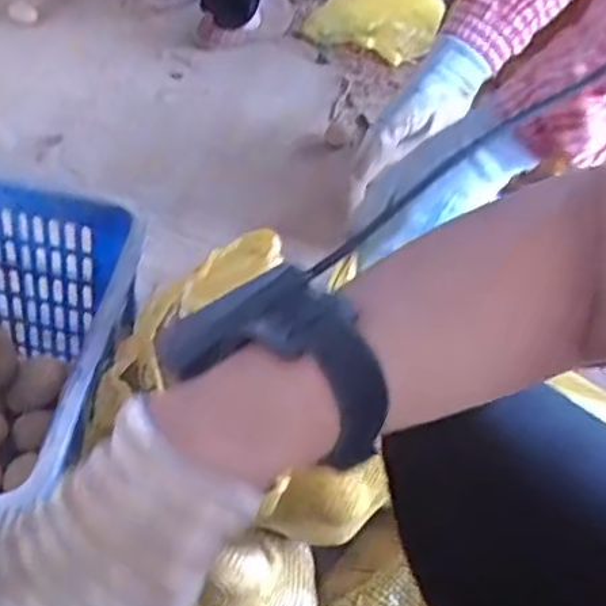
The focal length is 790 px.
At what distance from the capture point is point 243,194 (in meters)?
1.289

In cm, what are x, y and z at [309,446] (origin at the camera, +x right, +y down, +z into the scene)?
(0.2, 4.8, 26.4)

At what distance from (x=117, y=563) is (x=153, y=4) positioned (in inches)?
60.41

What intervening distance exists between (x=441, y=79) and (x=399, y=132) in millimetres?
63

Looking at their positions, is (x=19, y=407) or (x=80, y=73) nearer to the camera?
(x=19, y=407)

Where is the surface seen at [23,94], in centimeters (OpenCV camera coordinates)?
(-47.9, -35.7, 134.9)

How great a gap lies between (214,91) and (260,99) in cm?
8.9

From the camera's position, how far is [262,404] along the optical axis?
25.6 centimetres

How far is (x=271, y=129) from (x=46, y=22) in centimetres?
46.9

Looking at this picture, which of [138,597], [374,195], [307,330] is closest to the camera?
[138,597]

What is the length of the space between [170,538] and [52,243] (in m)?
0.608

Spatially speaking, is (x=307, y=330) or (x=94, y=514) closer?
(x=94, y=514)

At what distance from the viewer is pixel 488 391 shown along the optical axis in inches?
12.84

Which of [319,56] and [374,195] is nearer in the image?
[374,195]

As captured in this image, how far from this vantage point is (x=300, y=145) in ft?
4.595

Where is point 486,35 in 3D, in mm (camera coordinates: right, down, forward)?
(154, -227, 727)

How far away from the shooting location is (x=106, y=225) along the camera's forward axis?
761mm

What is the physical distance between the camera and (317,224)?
4.258 ft

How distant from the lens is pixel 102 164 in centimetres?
124.3

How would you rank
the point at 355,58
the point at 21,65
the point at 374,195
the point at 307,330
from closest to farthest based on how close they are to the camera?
the point at 307,330 → the point at 374,195 → the point at 21,65 → the point at 355,58

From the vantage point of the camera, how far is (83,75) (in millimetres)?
1414

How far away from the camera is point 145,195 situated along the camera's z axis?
1.218 meters

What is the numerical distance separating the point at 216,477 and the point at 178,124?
1212mm
